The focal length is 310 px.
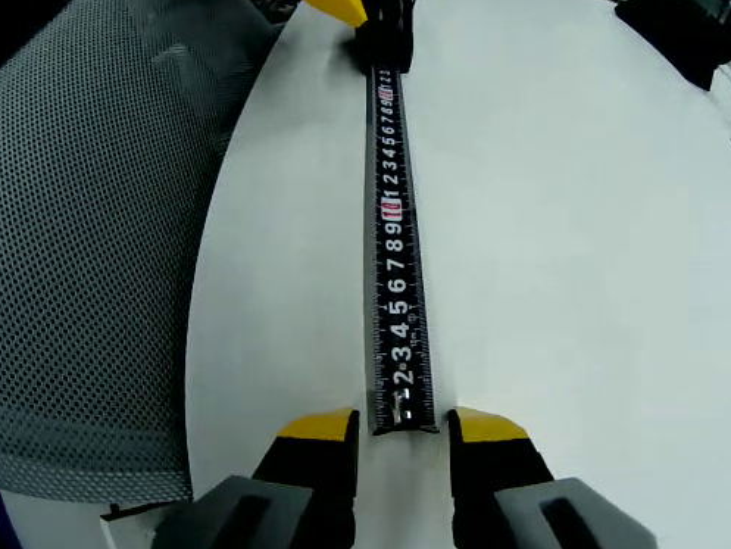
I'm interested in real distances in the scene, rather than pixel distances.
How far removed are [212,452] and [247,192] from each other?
15.4cm

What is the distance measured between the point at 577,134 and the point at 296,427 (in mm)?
245

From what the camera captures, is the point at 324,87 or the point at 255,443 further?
the point at 324,87

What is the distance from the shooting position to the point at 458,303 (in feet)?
0.47

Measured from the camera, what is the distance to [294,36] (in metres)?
0.26

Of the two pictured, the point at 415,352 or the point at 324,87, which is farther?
the point at 324,87

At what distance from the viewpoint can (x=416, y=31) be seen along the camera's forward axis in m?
0.24

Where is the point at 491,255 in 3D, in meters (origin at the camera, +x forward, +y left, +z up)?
(0.150, -0.064, 0.010)

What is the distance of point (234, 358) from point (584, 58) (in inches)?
16.15

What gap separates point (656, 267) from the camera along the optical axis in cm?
13.2

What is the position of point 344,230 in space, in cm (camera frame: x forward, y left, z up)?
(16.5, 1.1, 2.3)

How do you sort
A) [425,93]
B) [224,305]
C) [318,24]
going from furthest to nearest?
1. [318,24]
2. [425,93]
3. [224,305]

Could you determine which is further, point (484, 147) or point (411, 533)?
point (484, 147)

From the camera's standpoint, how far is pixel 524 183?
6.41 inches

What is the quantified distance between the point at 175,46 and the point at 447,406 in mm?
325

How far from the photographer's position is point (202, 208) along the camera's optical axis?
19.8cm

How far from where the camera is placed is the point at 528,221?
15.4 centimetres

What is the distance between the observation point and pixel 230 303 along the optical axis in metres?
0.16

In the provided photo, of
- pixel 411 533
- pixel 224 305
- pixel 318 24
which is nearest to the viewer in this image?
pixel 411 533

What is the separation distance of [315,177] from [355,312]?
87mm

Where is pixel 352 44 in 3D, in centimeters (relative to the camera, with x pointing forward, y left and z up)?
(23.8, 1.8, 21.6)

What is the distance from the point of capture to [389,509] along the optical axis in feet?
0.37

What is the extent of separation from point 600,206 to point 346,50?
0.25 metres
